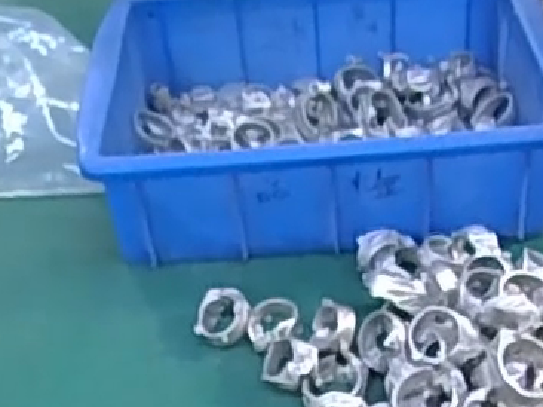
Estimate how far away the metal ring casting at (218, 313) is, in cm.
45.2
